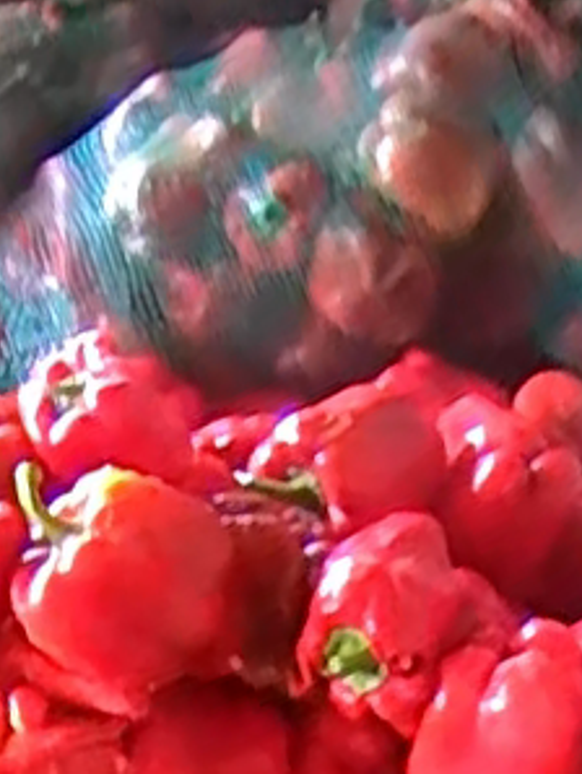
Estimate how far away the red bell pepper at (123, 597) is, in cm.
70.5
